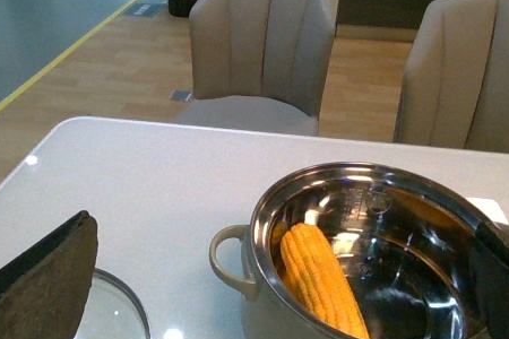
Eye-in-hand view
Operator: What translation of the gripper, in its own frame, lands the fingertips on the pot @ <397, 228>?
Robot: You'd move 15.9 cm right, 25.6 cm down and 29.0 cm forward.
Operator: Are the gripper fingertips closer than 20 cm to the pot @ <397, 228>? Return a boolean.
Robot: False
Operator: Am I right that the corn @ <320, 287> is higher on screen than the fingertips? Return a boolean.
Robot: False.
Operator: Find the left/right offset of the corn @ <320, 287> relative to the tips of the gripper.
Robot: Should be 6.1 cm right.
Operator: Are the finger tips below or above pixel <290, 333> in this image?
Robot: In the image, the finger tips are above pixel <290, 333>.
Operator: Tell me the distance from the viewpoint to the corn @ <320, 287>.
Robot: Maybe 39.1 cm.
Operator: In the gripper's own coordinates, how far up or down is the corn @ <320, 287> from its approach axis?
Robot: It's 23.9 cm down.
